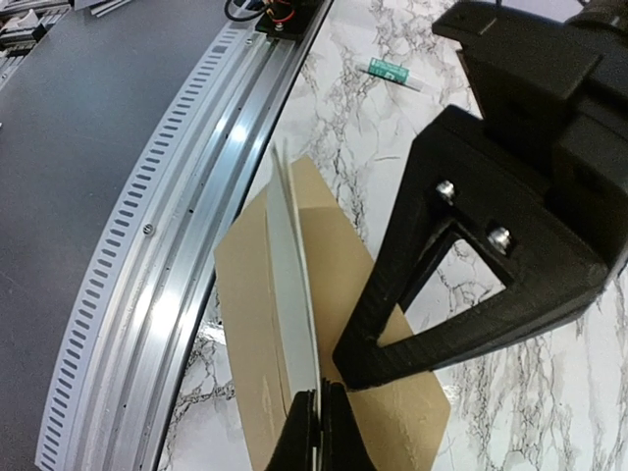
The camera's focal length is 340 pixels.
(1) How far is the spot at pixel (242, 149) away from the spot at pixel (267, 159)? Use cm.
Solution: About 2.9 cm apart.
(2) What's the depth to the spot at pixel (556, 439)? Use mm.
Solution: About 239 mm.
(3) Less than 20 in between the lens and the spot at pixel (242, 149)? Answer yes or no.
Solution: yes
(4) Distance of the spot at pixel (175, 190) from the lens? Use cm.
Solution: I'd say 31.7 cm.
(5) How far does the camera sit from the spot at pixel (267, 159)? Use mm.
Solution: I'd estimate 331 mm.
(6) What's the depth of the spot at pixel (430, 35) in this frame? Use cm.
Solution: 42.4 cm or so.
